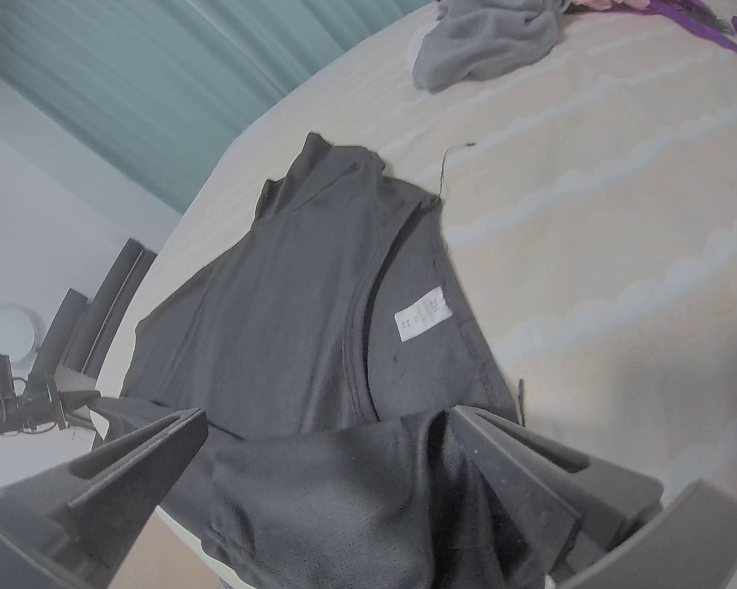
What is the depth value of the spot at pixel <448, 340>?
13.7 centimeters.
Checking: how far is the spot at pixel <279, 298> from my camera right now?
23.2 centimeters.
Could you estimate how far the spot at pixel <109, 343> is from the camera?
141.2 centimeters.
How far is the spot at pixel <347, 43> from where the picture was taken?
96.7 centimeters.
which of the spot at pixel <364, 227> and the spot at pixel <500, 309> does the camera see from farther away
The spot at pixel <364, 227>.
